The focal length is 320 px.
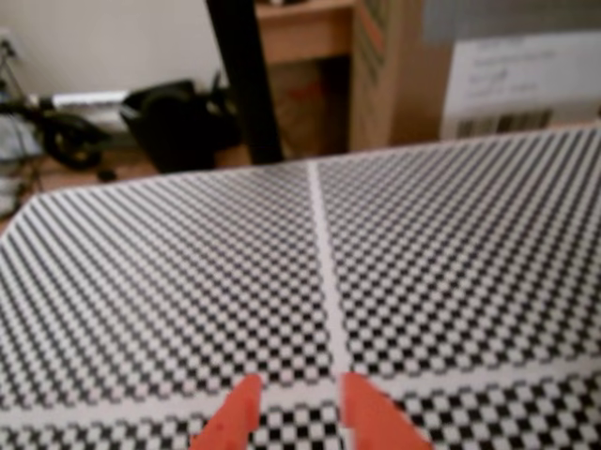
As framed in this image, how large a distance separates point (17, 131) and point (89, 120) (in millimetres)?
375

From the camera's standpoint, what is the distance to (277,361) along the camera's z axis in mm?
165

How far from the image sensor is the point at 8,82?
161.9 cm

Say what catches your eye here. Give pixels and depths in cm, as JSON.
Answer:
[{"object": "dark upright post", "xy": [243, 80], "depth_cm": 25.7}]

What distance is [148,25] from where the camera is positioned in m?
1.448

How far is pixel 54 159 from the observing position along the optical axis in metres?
1.689

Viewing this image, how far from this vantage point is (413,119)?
1.308ft

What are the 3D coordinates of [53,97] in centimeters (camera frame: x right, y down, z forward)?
(-126.5, -68.2, 167.6)

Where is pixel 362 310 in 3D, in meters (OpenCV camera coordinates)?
(0.035, 0.045, 0.179)

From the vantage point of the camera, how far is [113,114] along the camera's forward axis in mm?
1757

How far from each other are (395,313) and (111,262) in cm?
18.1

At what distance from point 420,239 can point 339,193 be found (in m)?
0.066

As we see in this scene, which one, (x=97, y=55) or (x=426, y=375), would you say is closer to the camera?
(x=426, y=375)

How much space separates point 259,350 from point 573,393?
0.486ft

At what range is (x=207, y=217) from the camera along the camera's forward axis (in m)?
0.233

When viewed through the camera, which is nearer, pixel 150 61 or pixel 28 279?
pixel 28 279

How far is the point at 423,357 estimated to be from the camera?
0.529 ft

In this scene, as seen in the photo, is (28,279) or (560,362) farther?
(28,279)
